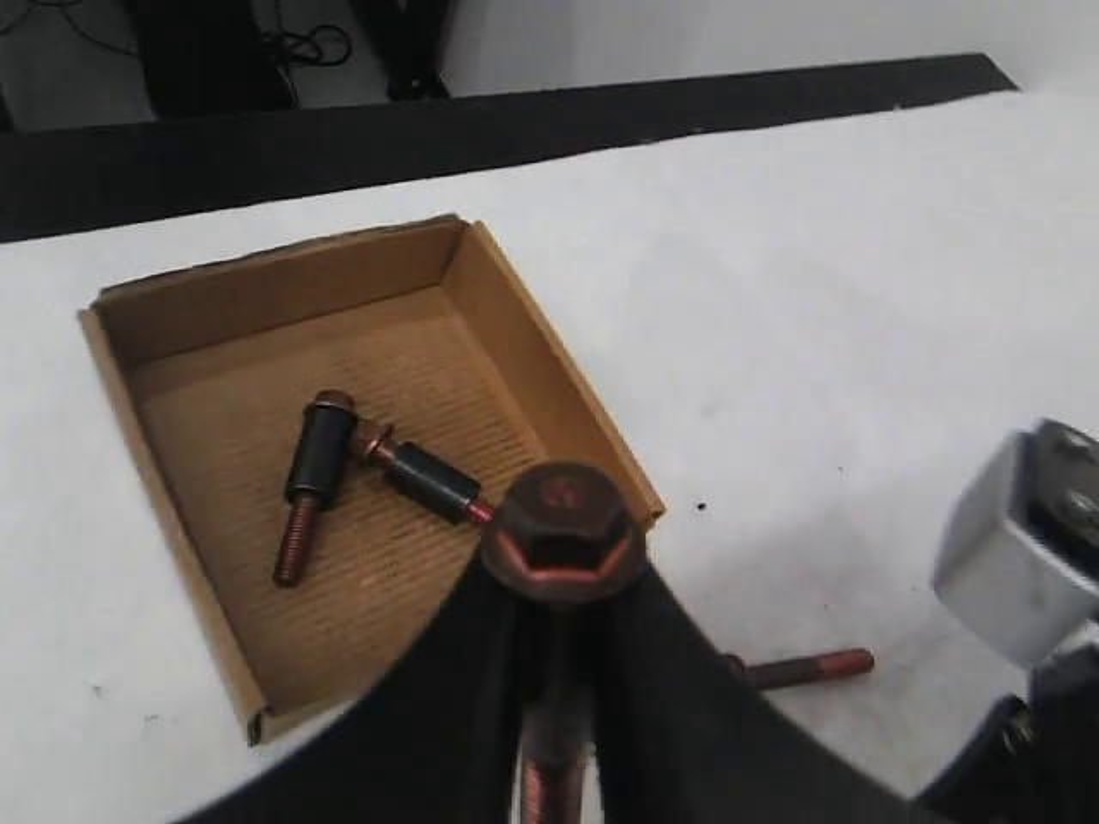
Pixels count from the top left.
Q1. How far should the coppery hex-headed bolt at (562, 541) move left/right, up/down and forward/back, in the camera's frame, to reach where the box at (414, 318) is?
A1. 6.2 centimetres left; 4.4 centimetres up; 28.1 centimetres forward

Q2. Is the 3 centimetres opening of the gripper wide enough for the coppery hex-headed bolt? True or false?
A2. True

